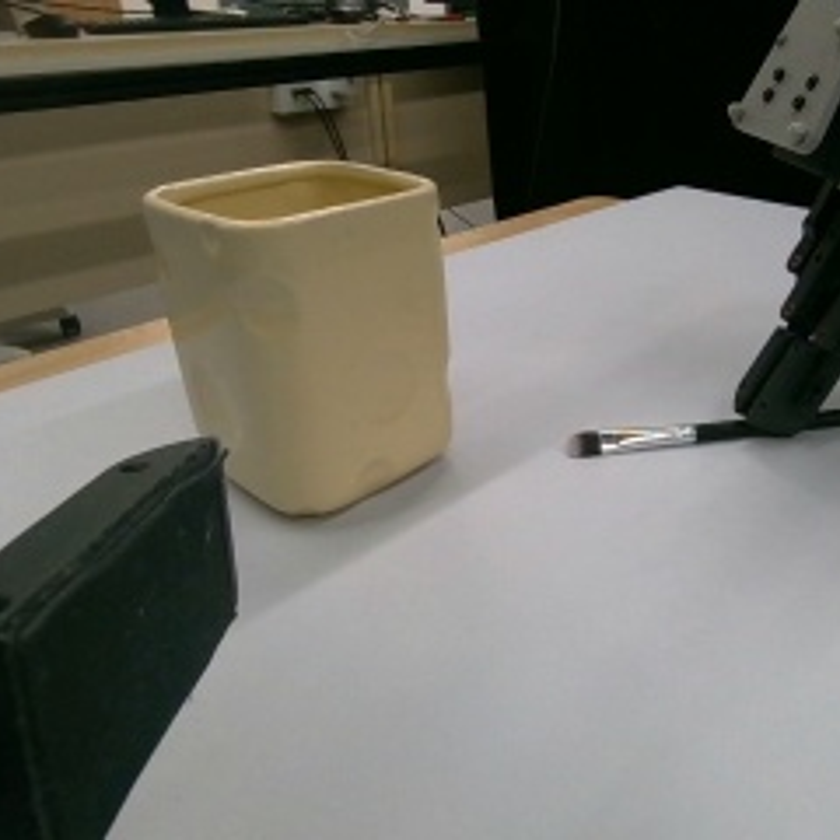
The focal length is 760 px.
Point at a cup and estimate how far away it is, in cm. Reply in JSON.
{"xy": [295, 243], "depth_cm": 22.8}
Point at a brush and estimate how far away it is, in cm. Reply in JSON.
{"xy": [610, 442], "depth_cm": 32.0}
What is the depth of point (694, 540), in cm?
26.4
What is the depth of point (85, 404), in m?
0.37
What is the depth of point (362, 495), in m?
0.28
